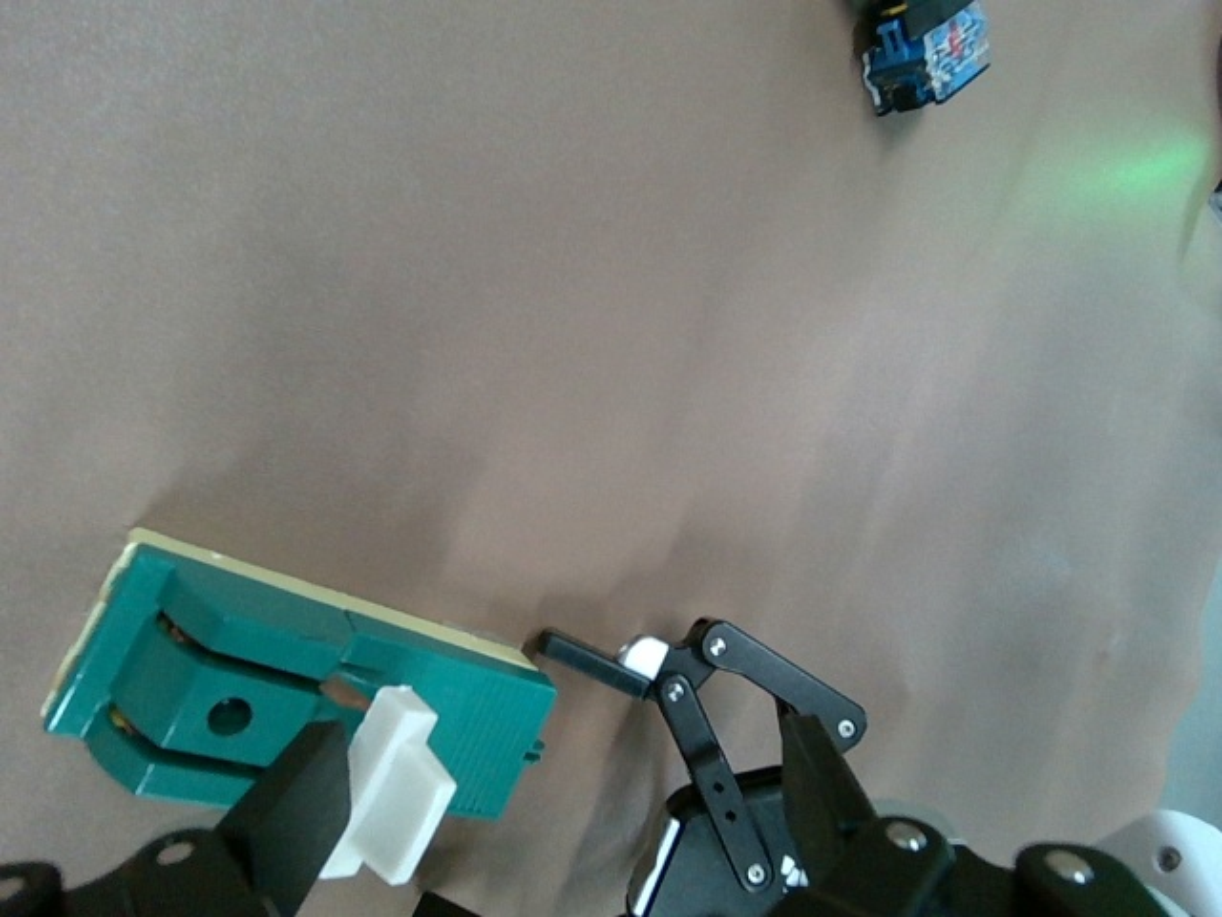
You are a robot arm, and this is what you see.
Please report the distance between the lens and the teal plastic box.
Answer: 0.150 metres.
